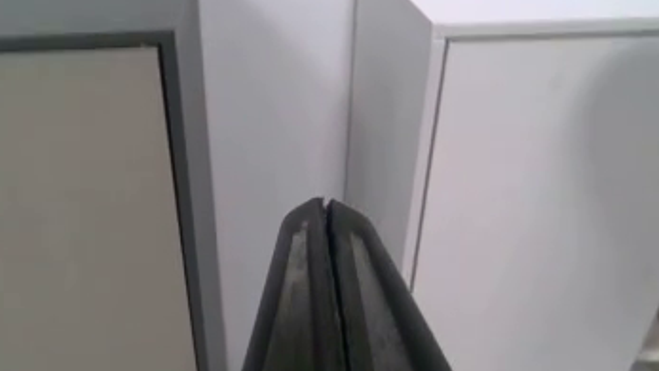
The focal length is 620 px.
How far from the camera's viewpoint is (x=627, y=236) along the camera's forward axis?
528mm

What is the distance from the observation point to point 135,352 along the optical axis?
1.725ft

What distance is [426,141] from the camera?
17.97 inches

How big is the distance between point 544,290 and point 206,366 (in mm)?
309

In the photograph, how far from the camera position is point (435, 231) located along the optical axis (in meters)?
0.50

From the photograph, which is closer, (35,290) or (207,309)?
(35,290)

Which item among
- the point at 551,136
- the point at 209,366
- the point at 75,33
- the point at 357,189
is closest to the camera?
the point at 75,33

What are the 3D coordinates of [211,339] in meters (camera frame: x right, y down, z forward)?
(-0.120, 0.157, 0.610)

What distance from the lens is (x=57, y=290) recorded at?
48.0cm

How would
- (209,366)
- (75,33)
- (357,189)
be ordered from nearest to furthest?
(75,33)
(209,366)
(357,189)

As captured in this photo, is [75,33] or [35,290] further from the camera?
[35,290]

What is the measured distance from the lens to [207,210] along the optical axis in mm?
639

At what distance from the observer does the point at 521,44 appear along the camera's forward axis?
43.1cm

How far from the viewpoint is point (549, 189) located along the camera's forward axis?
493 mm

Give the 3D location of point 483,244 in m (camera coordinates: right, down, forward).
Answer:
(0.124, 0.049, 0.512)

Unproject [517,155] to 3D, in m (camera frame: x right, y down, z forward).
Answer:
(0.137, -0.021, 0.473)

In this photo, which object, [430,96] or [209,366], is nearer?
[430,96]

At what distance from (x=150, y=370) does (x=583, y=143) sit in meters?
0.41

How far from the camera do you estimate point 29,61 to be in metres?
0.39

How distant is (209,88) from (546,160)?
0.38 m

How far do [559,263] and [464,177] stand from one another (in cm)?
13.1

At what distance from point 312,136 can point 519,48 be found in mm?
339

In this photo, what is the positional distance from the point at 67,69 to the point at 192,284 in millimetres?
195
